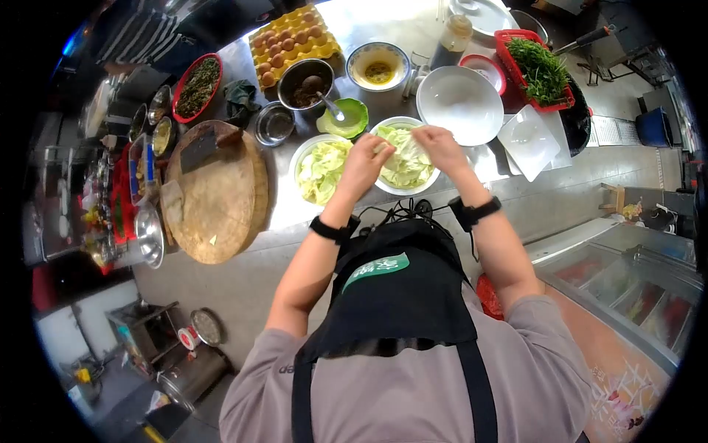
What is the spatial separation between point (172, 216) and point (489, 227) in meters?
0.960

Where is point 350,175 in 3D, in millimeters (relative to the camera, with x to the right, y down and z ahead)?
(-27, -75, 367)

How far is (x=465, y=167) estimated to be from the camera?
0.357 metres

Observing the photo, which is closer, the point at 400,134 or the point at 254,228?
the point at 400,134

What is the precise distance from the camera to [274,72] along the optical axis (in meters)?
0.570

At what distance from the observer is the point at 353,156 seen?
0.368 meters

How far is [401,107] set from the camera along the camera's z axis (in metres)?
0.601

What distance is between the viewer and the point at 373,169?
1.246ft

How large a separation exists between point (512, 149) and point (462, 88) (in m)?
0.225

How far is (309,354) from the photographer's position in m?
0.218

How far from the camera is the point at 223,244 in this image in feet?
1.955

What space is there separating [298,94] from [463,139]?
47.8 centimetres

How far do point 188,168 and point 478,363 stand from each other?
90.3cm

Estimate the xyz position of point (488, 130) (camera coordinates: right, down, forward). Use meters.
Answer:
(0.327, -0.245, 0.515)

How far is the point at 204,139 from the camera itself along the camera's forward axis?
55.6 cm

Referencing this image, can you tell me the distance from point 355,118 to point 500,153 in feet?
1.466

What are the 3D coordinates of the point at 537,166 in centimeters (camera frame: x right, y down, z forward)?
(51.5, -16.6, 52.7)

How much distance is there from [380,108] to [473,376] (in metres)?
0.667

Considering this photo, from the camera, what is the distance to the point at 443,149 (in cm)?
36.0
